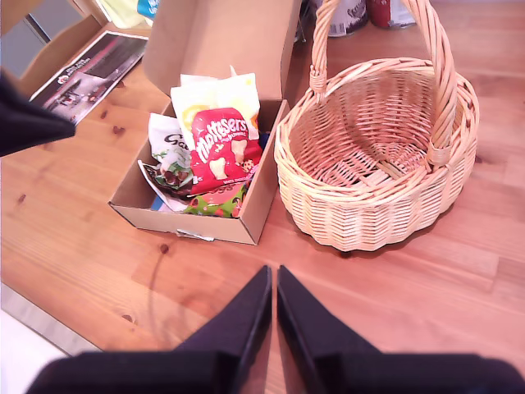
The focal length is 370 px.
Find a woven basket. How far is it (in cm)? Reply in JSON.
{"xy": [369, 206], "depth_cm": 33.4}
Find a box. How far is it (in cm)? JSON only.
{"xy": [176, 215], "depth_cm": 46.7}
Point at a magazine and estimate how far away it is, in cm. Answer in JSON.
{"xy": [91, 66], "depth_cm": 87.6}
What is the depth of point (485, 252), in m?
0.399
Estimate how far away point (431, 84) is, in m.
0.421
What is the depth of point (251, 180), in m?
0.498
